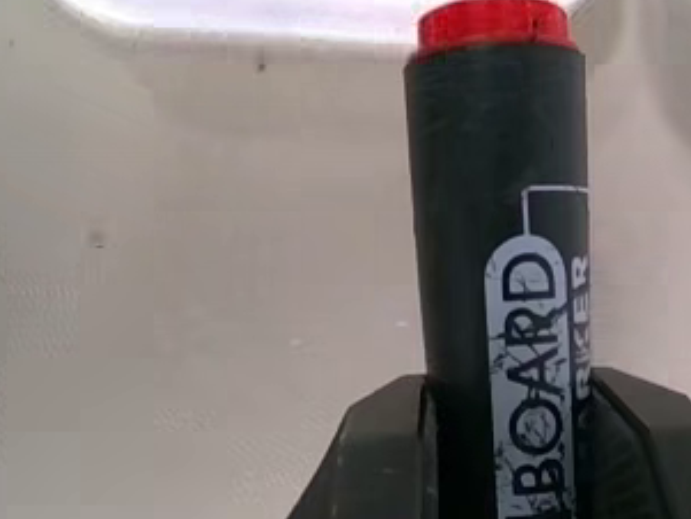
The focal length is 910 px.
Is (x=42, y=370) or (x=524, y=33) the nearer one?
(x=524, y=33)

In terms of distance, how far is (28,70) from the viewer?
0.411 ft

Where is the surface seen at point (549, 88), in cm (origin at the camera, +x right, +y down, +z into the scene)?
(1.9, -1.6, 8.5)

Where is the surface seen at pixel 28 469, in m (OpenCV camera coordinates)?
(-0.041, 0.027, 0.120)

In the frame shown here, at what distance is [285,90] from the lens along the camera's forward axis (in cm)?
12.9

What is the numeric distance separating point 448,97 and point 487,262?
0.053 ft

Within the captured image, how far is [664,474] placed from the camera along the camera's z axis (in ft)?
0.23

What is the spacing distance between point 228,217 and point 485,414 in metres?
0.06

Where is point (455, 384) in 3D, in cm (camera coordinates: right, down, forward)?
(1.1, 1.2, 8.6)

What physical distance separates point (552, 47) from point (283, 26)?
0.05 m

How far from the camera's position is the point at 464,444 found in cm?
8.5

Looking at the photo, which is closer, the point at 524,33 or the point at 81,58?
the point at 524,33

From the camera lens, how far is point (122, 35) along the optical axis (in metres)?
0.13

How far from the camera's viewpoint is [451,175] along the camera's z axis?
86 millimetres

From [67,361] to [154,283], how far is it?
1.5 centimetres

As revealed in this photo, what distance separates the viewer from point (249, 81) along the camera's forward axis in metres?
0.13

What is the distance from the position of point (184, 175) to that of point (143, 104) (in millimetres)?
11

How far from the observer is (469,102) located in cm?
8.5

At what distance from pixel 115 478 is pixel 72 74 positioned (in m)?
0.05

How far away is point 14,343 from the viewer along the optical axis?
0.12 metres
